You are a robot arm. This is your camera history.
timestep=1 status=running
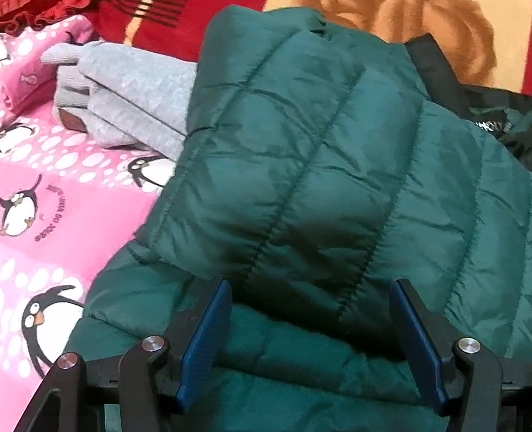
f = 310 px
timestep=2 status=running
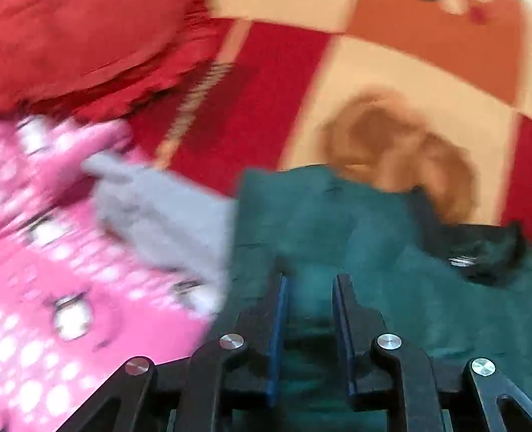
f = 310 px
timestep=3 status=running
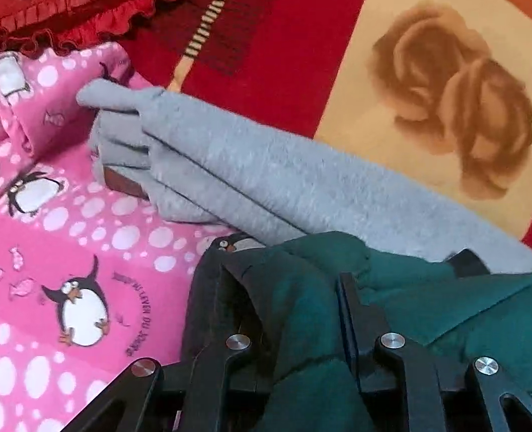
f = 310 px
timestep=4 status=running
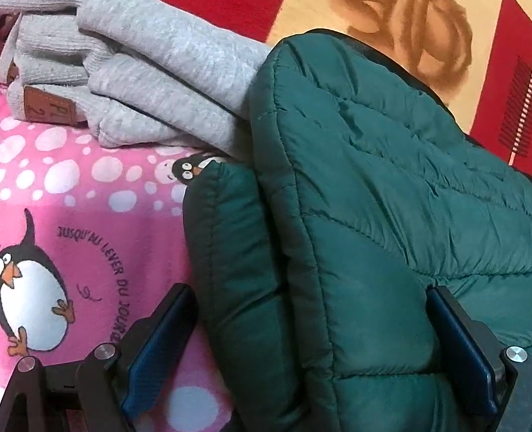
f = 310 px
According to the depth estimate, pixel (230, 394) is 89 mm from the camera.
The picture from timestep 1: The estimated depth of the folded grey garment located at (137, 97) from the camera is 206 mm.
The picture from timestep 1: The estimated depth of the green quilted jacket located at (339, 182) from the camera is 126 mm.
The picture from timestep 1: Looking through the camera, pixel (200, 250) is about 132 mm away.
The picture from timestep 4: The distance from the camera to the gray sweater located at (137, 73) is 132 mm.
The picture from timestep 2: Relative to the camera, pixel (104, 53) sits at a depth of 302 mm.
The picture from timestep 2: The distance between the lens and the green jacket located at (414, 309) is 182 mm.
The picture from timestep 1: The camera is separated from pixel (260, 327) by 128 mm.
